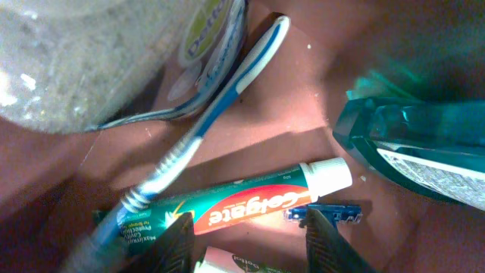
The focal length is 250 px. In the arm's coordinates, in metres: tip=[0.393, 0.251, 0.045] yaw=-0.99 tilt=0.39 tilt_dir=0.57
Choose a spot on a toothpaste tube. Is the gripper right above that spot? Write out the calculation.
Toothpaste tube: at (236, 201)
Where the gripper would land: (240, 198)
Offset right in the image: about -0.002 m
Offset up in the image: about -0.001 m
Image right, in the arm's axes = (cos(yaw), sin(yaw)) = (cos(-0.99), sin(-0.99)) = (0.549, -0.836)
Image up, in the arm's axes = (-sin(yaw), cos(yaw)) = (0.836, 0.549)
Move = offset right * image right + offset up * image up = -0.002 * (0.549, -0.836) + (-0.001) * (0.836, 0.549) = (-0.002, 0.001) m
Goal = tip + move = (0.393, 0.251) + (-0.002, 0.001) = (0.391, 0.252) m
Length of the move = sqrt((-0.002)^2 + 0.001^2) = 0.002 m
Lined up (within 0.02 m)? 0.002 < 0.02, so yes
